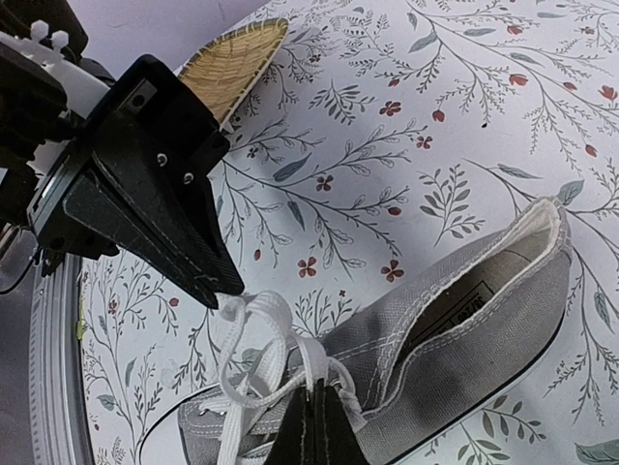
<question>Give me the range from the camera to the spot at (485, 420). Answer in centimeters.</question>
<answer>12.5 centimeters.</answer>
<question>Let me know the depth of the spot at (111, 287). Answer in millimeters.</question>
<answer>297 millimeters.</answer>
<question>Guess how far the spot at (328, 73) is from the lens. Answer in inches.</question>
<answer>11.4 inches.</answer>
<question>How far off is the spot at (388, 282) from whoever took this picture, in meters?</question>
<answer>0.180 meters.</answer>
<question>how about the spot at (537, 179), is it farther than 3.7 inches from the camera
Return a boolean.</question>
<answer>True</answer>
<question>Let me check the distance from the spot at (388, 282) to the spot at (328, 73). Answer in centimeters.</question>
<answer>21.2 centimeters.</answer>
